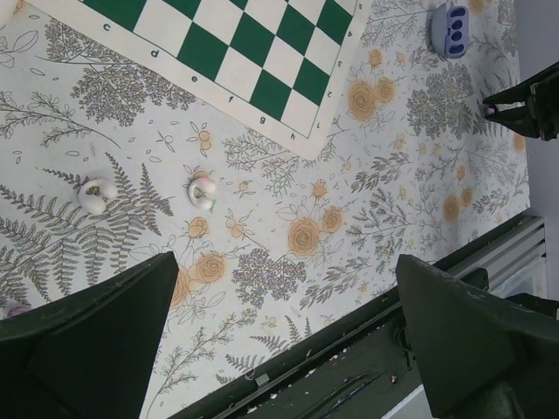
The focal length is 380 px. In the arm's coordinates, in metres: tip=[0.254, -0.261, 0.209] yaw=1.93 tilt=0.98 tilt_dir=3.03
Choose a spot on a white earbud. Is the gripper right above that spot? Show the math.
White earbud: pixel (91, 201)
Spot straight below the gripper: (153, 226)
Error right in the picture ≈ -0.048 m
Error up in the picture ≈ 0.021 m
Picture right, in the arm's axes = (cos(yaw), sin(yaw)) = (cos(1.93), sin(1.93)) = (-0.352, 0.936)
Picture up, in the arm's axes = (-sin(yaw), cos(yaw)) = (-0.936, -0.352)
Move = error right * picture right + error up * picture up = -0.048 * (-0.352, 0.936) + 0.021 * (-0.936, -0.352) = (-0.003, -0.052) m
Target = tip + move = (0.254, -0.261) + (-0.003, -0.052) = (0.251, -0.313) m
Distance to move = sqrt((-0.003)^2 + (-0.052)^2) = 0.052 m
Lined up (within 0.02 m)? 0.052 >= 0.02, so no
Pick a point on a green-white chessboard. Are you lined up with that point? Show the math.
Green-white chessboard: pixel (258, 54)
Spot straight below the gripper: (153, 226)
Error right in the picture ≈ 0.095 m
Error up in the picture ≈ 0.160 m
Picture right, in the arm's axes = (cos(yaw), sin(yaw)) = (cos(1.93), sin(1.93)) = (-0.352, 0.936)
Picture up, in the arm's axes = (-sin(yaw), cos(yaw)) = (-0.936, -0.352)
Move = error right * picture right + error up * picture up = 0.095 * (-0.352, 0.936) + 0.160 * (-0.936, -0.352) = (-0.183, 0.033) m
Target = tip + move = (0.254, -0.261) + (-0.183, 0.033) = (0.071, -0.228) m
Distance to move = sqrt((-0.183)^2 + 0.033^2) = 0.186 m
Lined up (within 0.02 m)? 0.186 >= 0.02, so no
